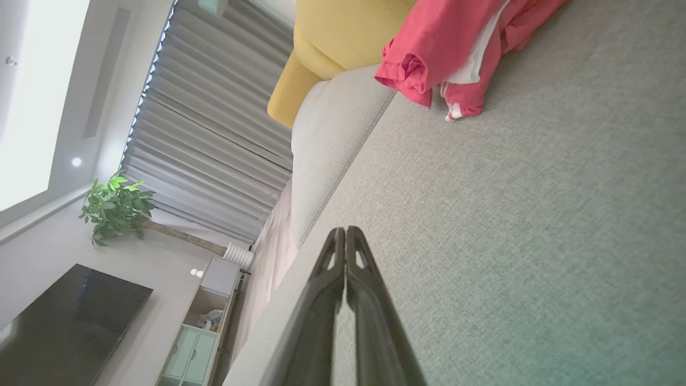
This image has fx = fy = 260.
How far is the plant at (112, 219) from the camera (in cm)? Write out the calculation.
Real size ≈ 69.7 cm
Edge pixels: (103, 245), (126, 185)
Size in the image = sqrt((126 - 103)^2 + (245 - 185)^2) = 64 px
Depth = focal length * real size / size in the image = 260 * 69.7 / 64 = 283.2 cm
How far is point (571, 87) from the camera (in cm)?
14.7
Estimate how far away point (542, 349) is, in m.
0.113
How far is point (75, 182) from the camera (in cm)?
309.4
